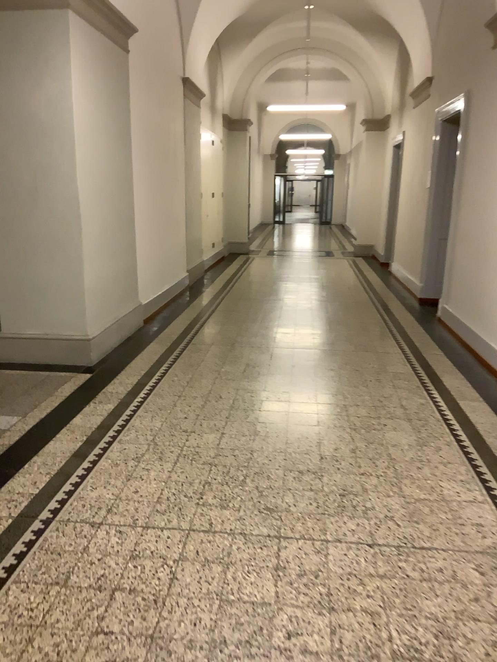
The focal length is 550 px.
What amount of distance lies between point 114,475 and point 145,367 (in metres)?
1.85

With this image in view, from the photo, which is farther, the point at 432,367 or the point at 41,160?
the point at 432,367

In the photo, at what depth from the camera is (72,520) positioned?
251cm

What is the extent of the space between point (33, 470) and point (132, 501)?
0.64 meters

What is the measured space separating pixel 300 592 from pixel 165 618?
505 millimetres

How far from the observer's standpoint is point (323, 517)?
2557 millimetres

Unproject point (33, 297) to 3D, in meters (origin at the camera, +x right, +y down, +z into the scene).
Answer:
(-1.79, -0.22, 4.63)

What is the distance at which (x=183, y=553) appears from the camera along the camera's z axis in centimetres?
229

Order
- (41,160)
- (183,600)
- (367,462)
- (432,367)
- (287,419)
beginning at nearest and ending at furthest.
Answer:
(183,600)
(367,462)
(287,419)
(41,160)
(432,367)

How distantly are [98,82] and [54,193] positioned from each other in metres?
1.09

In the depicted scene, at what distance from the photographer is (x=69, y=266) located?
14.9ft

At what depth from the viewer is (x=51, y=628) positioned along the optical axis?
1903 mm

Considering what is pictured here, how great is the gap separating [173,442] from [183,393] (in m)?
0.81

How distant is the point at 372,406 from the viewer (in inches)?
154

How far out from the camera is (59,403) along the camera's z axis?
3908mm

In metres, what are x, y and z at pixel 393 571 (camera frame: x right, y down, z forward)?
(0.58, 0.99, 2.20)

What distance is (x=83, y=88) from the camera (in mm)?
4477

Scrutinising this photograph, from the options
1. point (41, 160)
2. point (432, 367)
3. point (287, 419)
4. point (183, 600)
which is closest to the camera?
point (183, 600)

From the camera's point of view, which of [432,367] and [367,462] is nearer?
[367,462]

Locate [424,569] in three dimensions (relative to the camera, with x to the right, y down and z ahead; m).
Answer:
(0.71, 0.98, 2.22)

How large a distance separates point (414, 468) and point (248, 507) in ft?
3.28

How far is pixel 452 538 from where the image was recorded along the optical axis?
2422 millimetres
